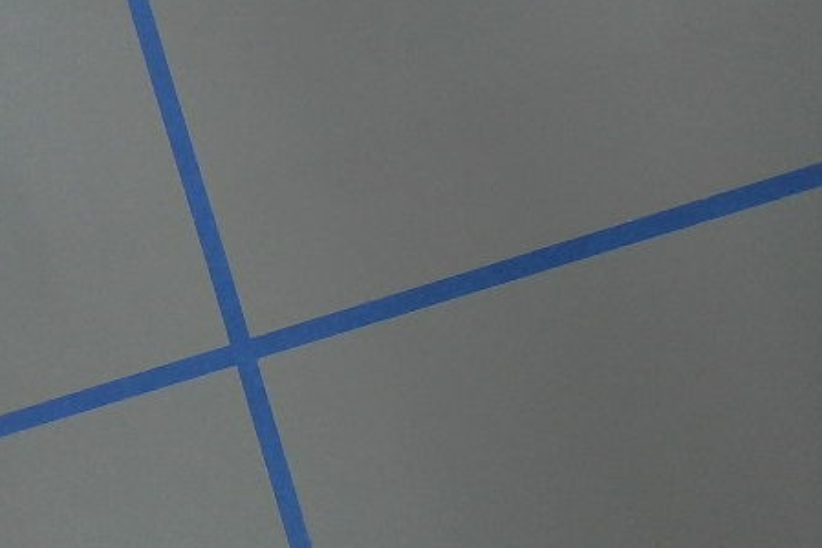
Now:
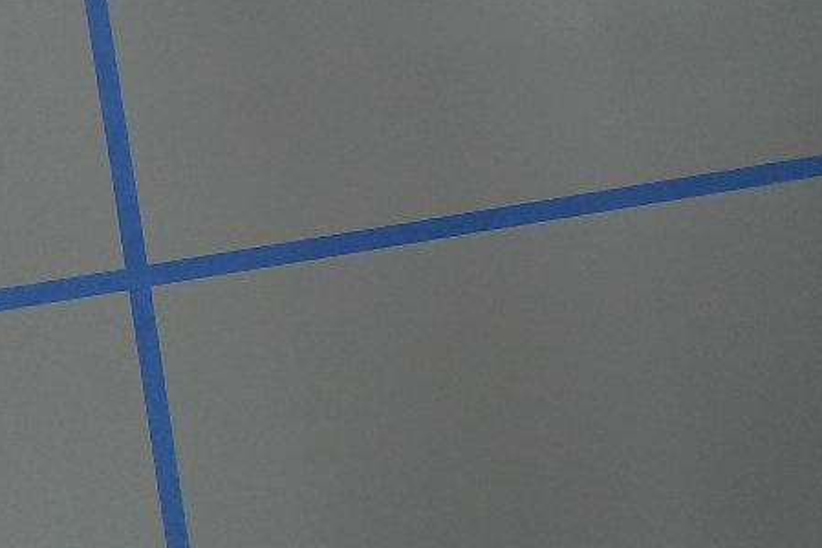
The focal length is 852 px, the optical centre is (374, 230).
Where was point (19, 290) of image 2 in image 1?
[136, 378]
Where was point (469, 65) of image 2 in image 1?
[542, 88]
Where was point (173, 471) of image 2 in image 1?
[304, 537]
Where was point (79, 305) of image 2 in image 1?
[193, 385]
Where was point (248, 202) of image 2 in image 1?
[338, 263]
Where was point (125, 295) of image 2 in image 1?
[234, 371]
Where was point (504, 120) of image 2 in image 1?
[588, 139]
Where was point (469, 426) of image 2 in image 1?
[596, 462]
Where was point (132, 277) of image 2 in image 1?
[238, 352]
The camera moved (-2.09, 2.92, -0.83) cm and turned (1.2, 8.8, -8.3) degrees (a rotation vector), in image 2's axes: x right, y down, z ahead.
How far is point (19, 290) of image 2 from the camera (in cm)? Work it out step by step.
In image 1: (136, 378)
Lens distortion: small
With the camera's turn undone = (136, 378) rotated by (-1.2, -8.8, 8.3) degrees = (-35, 358)
Shift in y = 358 − 290 = 68 px
Pixels from centre = 358 − 230 = 128 px
Depth = (focal length × move down − pixels from centre × move ahead) ÷ shift = (852 × 2.92 − 128 × (-0.83)) ÷ 68 = (2487.84 − (-106.24)) ÷ 68 = 2594.08 ÷ 68 = 38.1 cm
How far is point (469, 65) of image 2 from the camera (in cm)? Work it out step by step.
In image 1: (542, 88)
Lens distortion: small
With the camera's turn undone = (542, 88) rotated by (-1.2, -8.8, 8.3) degrees = (426, 125)
Shift in y = 125 − 65 = 60 px
Pixels from centre = 125 − 230 = -105 px
Depth = (focal length × move down − pixels from centre × move ahead) ÷ shift = (852 × 2.92 − (-105) × (-0.83)) ÷ 60 = (2487.84 − 87.15) ÷ 60 = 2400.69 ÷ 60 = 40.0 cm
